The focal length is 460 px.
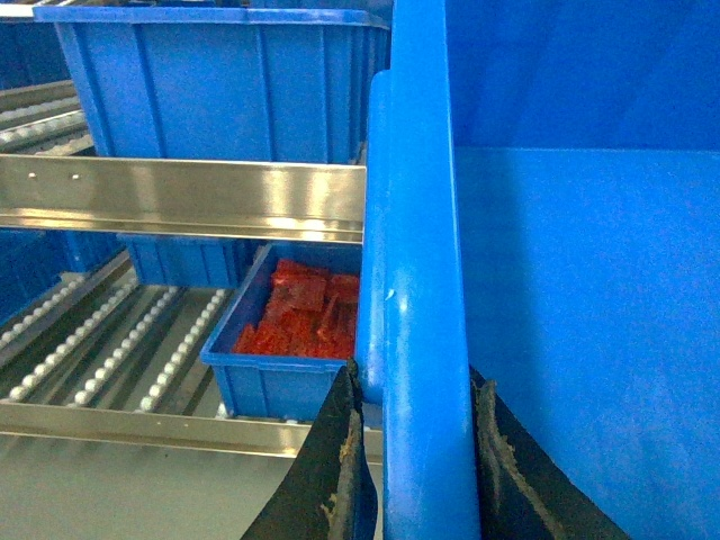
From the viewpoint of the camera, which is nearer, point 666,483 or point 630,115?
point 666,483

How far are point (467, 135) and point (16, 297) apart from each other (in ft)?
4.022

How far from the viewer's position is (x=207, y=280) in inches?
47.90

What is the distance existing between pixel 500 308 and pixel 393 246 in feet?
0.597

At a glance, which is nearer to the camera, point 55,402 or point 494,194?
point 494,194

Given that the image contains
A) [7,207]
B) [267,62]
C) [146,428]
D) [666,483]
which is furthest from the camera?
[146,428]

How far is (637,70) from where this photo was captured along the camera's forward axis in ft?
0.794

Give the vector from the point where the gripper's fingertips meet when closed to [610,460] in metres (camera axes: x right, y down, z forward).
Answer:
(0.106, 0.064, 0.119)

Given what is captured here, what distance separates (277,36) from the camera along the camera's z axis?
450mm

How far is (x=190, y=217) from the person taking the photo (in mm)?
567

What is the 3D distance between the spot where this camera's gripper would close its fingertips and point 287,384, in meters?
0.774

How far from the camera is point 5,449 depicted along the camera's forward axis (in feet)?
3.726

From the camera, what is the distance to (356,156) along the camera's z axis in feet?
1.778

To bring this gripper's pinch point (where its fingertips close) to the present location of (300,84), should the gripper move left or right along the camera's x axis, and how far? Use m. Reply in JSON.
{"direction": "left", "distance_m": 0.083}

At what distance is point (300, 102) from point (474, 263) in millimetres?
316

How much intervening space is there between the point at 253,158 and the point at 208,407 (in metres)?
0.579

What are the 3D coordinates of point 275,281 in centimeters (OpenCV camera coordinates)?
(-23.3, 0.2, 110.3)

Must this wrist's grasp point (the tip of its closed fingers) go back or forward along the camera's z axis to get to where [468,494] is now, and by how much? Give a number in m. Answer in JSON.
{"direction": "back", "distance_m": 0.031}

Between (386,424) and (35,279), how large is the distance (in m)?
1.362

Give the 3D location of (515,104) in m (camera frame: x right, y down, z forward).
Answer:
(0.084, -0.104, 0.266)

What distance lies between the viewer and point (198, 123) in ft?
1.686

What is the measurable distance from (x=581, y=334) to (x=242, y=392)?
72.8cm

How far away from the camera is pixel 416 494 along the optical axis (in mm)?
71

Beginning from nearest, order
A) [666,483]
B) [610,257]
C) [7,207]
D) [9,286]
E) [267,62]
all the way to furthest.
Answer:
[666,483]
[610,257]
[267,62]
[7,207]
[9,286]

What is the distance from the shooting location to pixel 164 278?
1220 mm

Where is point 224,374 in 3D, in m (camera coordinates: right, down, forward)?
(-0.270, 0.171, 0.836)

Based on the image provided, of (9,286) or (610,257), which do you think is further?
(9,286)
